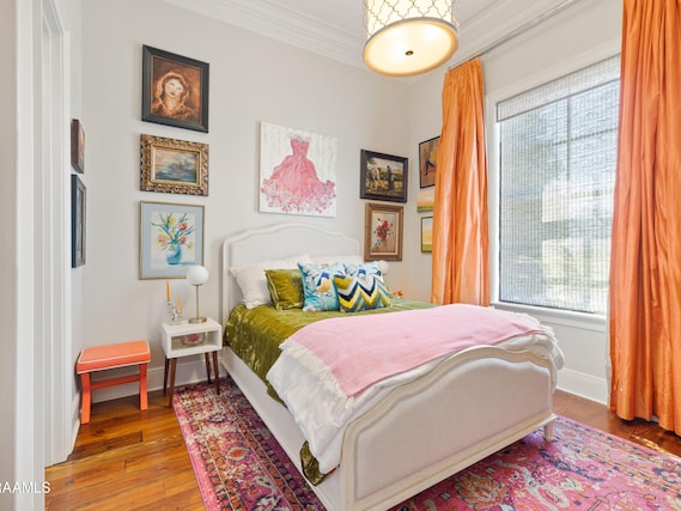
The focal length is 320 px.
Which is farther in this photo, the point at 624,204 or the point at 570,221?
the point at 570,221

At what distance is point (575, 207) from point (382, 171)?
6.02 feet

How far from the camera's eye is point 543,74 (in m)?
2.71

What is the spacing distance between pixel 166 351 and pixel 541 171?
3.32 m

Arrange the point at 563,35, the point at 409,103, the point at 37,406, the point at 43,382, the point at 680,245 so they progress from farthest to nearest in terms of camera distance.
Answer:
1. the point at 409,103
2. the point at 563,35
3. the point at 680,245
4. the point at 43,382
5. the point at 37,406

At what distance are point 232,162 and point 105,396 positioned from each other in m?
2.07

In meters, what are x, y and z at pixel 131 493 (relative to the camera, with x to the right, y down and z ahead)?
(-0.95, 1.08, 1.39)

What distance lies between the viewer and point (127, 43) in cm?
233

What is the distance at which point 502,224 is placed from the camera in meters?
3.13

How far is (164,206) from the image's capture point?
2.46 metres

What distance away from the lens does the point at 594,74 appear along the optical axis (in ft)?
8.09

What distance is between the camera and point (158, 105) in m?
2.43

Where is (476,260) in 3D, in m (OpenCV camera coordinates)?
(1.28, 0.05, 3.07)

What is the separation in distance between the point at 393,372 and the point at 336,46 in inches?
130

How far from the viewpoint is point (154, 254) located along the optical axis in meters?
2.44

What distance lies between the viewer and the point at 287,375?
1.43 meters

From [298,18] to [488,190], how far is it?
243 cm

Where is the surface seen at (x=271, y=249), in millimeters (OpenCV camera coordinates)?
(-649, -55, 2907)

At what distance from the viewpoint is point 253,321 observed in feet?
7.09

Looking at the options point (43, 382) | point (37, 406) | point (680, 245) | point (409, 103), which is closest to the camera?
point (37, 406)

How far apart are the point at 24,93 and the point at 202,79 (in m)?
1.92

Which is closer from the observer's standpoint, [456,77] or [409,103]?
[456,77]

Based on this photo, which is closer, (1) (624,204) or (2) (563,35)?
(1) (624,204)
